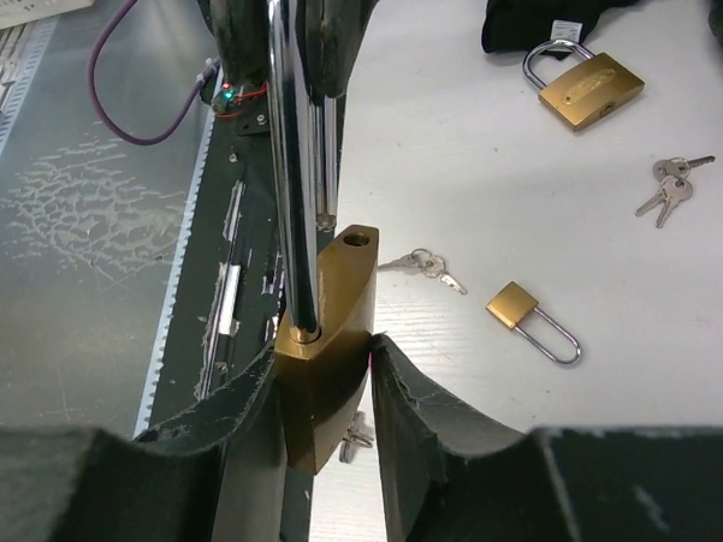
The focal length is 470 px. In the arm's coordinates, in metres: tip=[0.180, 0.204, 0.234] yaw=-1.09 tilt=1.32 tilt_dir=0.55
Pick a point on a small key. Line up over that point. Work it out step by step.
Small key: pixel (676, 167)
Going straight down, the gripper lands at: (419, 432)
Offset right in the image ≈ 0.218 m
Offset up in the image ≈ 0.190 m
Image right, in the arm's axes = (cos(yaw), sin(yaw)) = (cos(-1.09), sin(-1.09)) = (0.462, -0.887)
Image up, in the arm's axes = (-sin(yaw), cos(yaw)) = (0.887, 0.462)
Move = offset right · image right + offset up · image up = 0.218 · (0.462, -0.887) + 0.190 · (0.887, 0.462) = (0.269, -0.106) m
New position = tip + move = (0.180, 0.204) + (0.269, -0.106) = (0.449, 0.098) m
Distance to move = √(0.269² + (-0.106)²) = 0.289 m
Lined up to begin with (within 0.02 m)? 0.289 ≥ 0.02, so no
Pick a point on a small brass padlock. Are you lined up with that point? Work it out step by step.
Small brass padlock: pixel (596, 87)
Going straight down, the gripper lands at: (419, 432)
Offset right in the image ≈ 0.175 m
Offset up in the image ≈ 0.274 m
Image right, in the arm's axes = (cos(yaw), sin(yaw)) = (cos(-1.09), sin(-1.09)) = (0.462, -0.887)
Image up, in the arm's axes = (-sin(yaw), cos(yaw)) = (0.887, 0.462)
Move = offset right · image right + offset up · image up = 0.175 · (0.462, -0.887) + 0.274 · (0.887, 0.462) = (0.324, -0.029) m
New position = tip + move = (0.180, 0.204) + (0.324, -0.029) = (0.504, 0.175) m
Distance to move = √(0.324² + (-0.029)²) = 0.325 m
Lined up (within 0.02 m)? 0.325 ≥ 0.02, so no
